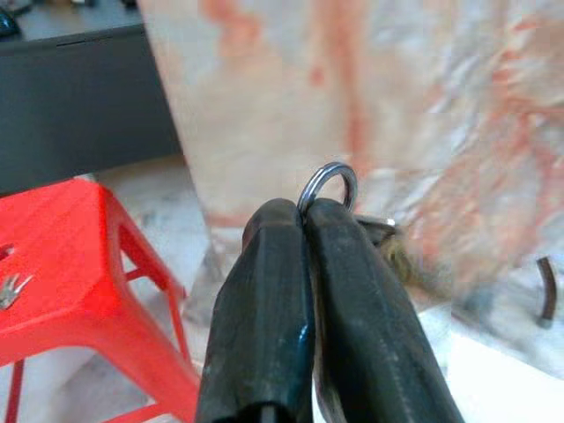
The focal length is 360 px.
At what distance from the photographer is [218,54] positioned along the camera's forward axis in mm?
198

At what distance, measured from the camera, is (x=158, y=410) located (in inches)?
23.88

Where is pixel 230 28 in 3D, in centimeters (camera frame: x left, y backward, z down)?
(2.8, -19.3, -9.5)

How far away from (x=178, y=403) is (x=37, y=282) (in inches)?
13.28

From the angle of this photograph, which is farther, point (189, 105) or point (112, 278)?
point (112, 278)

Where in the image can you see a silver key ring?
(328,186)

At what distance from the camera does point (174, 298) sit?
86.1 centimetres

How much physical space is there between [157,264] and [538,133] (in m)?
0.712

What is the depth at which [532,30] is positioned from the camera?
0.922ft

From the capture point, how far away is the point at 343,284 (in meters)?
0.061

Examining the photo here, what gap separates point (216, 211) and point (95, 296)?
0.820 ft

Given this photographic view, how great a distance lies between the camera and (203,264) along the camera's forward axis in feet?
3.244

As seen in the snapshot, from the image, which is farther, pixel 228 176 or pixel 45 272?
pixel 45 272

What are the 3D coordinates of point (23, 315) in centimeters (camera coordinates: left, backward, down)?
(28.3, -39.1, 12.2)

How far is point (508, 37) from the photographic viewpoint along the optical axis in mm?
281

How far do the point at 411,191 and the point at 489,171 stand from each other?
106mm

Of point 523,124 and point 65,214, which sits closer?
point 523,124

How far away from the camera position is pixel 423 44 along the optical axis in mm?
249
